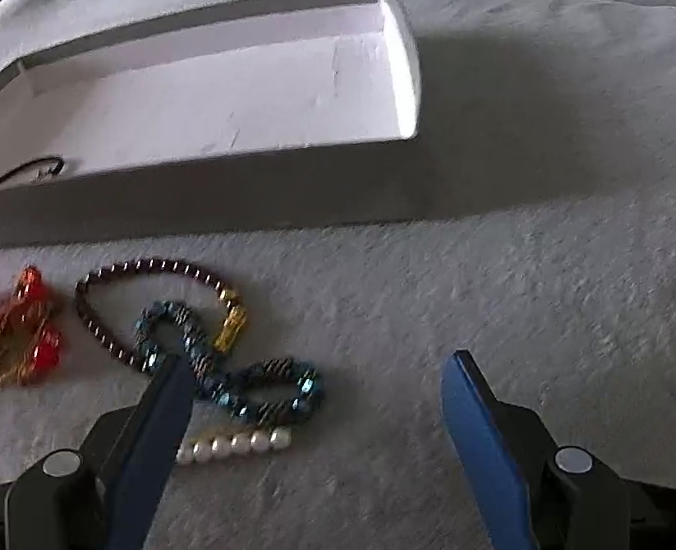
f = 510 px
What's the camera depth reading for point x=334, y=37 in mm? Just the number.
305
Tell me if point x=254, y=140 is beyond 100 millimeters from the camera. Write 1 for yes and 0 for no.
1
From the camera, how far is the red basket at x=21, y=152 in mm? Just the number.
No red basket in this image.
